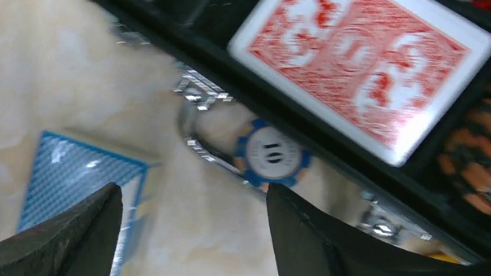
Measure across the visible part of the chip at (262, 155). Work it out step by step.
Physical size ≈ 3.7 cm
Edges: (238, 138), (298, 181)
Apparent size = √((298 - 238)² + (181 - 138)²) = 74 px
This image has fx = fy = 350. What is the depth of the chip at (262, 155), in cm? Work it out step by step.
Distance from the camera = focal length · physical size / apparent size = 350 · 3.7 / 74 = 17.5 cm
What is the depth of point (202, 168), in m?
0.197
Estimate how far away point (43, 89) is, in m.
0.214
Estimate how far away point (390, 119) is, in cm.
15.1
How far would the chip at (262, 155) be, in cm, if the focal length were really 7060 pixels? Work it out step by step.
Distance from the camera = focal length · physical size / apparent size = 7060 · 3.7 / 74 = 353.0 cm
